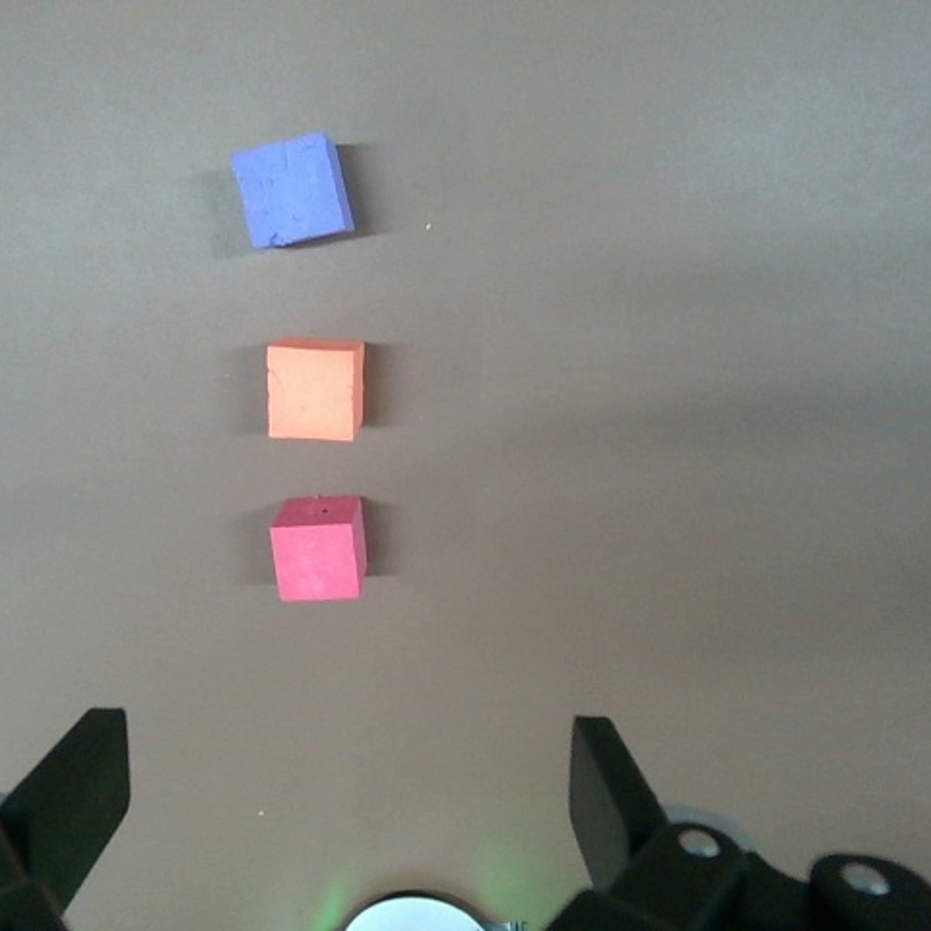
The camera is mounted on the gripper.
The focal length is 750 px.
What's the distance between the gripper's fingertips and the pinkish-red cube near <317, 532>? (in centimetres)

37.8

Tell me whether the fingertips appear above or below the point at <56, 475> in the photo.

below

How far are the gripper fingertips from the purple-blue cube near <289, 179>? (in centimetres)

39.3

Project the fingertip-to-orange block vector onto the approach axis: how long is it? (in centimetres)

34.8

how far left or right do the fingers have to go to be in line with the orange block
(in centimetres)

left by 4.8

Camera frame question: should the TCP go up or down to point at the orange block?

up

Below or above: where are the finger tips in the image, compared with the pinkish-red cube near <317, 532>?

below

